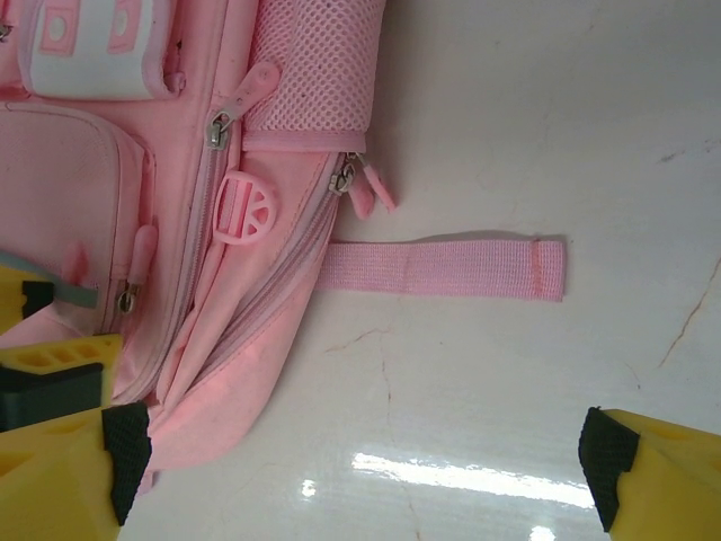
How far must you still advance to be level with the grey reflective strip? Round it. -> ~13 cm.
Tell me the sideways distance I'd have to cover to line up with the grey reflective strip. Round it. -> Left 15 cm.
Should you shift left or right to be lined up with the bag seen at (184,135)? -> Left.
So how far away from us is the bag in this picture? Round it. -> ~21 cm.
